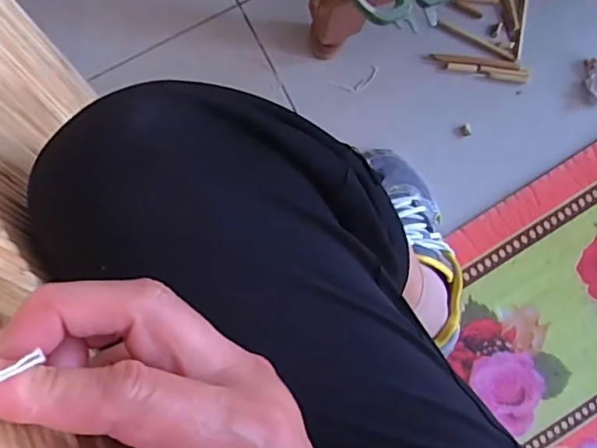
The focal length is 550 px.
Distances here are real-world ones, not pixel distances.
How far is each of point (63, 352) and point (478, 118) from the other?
58.0cm

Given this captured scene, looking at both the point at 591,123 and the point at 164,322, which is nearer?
the point at 164,322

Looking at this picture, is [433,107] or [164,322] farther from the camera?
[433,107]

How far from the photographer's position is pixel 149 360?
173mm

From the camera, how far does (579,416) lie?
64.4 cm

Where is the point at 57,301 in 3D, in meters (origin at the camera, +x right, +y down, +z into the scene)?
(-0.070, 0.023, 0.165)

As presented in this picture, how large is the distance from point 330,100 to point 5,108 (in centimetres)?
40.1

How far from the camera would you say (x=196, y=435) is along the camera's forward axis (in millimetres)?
155

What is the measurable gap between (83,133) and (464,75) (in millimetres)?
519

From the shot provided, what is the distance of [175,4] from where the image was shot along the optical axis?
64.5 centimetres

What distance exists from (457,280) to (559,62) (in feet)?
1.01

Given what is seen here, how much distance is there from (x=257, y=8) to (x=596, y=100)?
41.7cm

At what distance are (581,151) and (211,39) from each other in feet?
1.49

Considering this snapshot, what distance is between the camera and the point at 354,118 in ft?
2.16

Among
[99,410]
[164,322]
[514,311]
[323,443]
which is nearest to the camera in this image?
[99,410]

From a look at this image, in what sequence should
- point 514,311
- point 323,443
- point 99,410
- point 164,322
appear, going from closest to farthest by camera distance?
1. point 99,410
2. point 164,322
3. point 323,443
4. point 514,311

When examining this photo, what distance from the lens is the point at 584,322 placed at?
64.1cm

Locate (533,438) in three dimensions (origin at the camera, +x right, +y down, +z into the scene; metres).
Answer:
(0.283, 0.258, 0.645)

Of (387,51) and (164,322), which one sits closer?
(164,322)

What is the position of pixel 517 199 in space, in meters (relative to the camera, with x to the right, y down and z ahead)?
(0.261, -0.030, 0.648)

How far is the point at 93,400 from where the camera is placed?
148 mm

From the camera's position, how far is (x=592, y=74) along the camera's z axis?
0.64 meters

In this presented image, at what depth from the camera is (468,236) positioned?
0.65 metres
